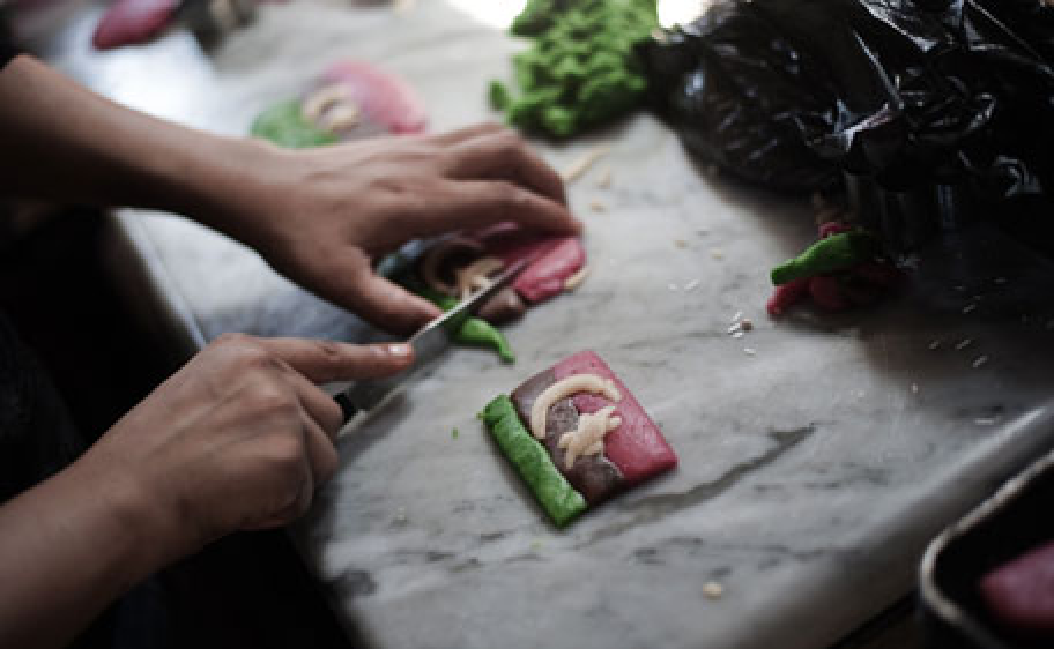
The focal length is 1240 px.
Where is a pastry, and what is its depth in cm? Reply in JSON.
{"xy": [576, 437], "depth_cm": 52.9}
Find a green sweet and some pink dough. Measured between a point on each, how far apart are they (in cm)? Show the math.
Green sweet: at (532, 463), depth ≈ 53.3 cm
Pink dough: at (632, 430), depth ≈ 52.9 cm
Gap in the image plane ≈ 4.5 cm
Depth gap = 53.3 − 52.9 = 0.4 cm
Total distance = √(gap in the image plane² + depth gap²) = √(4.5² + 0.4²) = 4.5 cm
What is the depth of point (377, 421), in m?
0.579
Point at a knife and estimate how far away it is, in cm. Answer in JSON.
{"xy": [424, 347], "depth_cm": 59.8}
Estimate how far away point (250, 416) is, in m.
0.507
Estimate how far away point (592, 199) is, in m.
0.673
